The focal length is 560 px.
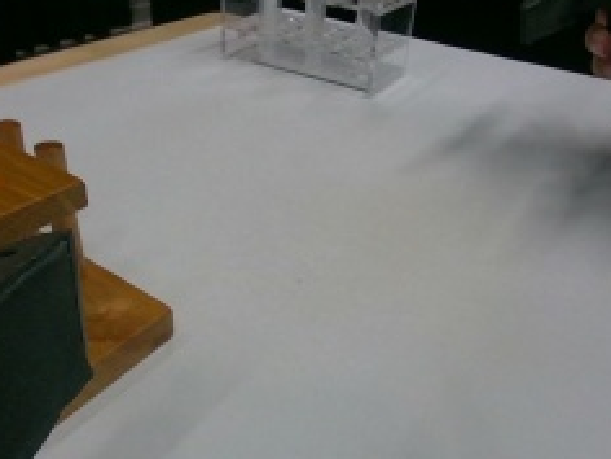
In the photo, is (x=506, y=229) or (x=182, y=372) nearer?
(x=182, y=372)

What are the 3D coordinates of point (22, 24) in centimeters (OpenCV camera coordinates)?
(-113.9, -82.2, 225.1)

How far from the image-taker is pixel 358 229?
1.004 ft

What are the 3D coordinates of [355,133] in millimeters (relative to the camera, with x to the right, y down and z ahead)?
(37, -69, 409)

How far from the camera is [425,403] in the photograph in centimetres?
21.1

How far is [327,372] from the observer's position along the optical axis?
221mm

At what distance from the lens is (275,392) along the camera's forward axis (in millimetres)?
210

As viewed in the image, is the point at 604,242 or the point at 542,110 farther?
the point at 542,110

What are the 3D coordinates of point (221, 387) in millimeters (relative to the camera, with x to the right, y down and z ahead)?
(-32, 59, 211)

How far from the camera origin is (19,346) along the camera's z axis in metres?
0.07

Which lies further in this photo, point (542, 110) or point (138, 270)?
point (542, 110)

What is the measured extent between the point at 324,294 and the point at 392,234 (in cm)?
6.4

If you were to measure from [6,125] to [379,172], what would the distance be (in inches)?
8.63

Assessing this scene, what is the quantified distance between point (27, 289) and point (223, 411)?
0.14 meters

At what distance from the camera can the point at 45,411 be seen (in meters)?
0.07

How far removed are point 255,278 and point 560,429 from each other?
14.1 cm

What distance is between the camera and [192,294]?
0.25 meters

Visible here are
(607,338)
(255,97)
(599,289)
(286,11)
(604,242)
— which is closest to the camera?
(607,338)

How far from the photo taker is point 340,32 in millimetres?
486

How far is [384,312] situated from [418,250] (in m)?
0.05

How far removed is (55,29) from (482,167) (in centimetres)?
244.9

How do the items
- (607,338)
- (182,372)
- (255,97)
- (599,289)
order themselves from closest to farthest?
1. (182,372)
2. (607,338)
3. (599,289)
4. (255,97)

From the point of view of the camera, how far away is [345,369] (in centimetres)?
22.2
